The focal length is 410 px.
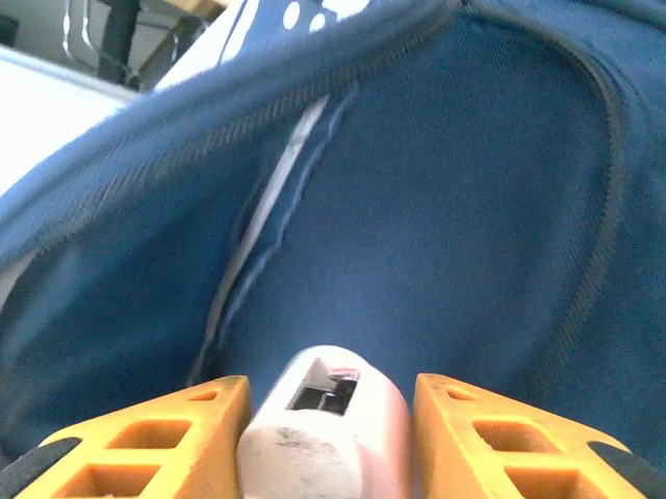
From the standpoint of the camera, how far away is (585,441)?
0.061 m

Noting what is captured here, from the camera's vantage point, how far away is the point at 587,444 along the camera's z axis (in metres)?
0.060

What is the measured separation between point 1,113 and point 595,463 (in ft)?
2.552

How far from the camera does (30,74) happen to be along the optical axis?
0.607 m

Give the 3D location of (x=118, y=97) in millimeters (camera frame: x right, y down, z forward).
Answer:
(-372, -260, 690)

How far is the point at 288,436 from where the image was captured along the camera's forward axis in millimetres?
73

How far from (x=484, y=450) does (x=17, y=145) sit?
2.473 feet

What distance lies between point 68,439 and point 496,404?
0.240 ft

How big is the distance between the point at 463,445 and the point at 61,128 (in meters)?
0.763

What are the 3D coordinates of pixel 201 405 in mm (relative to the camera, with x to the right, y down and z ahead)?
(-25, 29, 75)

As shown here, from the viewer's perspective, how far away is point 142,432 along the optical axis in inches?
2.86

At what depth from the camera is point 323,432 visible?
0.071 metres

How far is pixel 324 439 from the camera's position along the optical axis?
7.1 centimetres

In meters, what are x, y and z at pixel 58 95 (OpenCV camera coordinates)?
(-0.434, -0.241, 0.631)

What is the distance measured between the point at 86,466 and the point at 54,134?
0.729 metres

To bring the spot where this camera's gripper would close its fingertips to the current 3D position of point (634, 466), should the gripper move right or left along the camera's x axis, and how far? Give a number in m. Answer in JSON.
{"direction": "right", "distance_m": 0.040}

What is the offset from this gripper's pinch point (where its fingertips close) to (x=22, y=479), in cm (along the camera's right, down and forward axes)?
(-4.4, -0.4, -3.9)

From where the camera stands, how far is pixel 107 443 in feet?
0.212

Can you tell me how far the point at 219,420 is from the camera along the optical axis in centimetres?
7.2
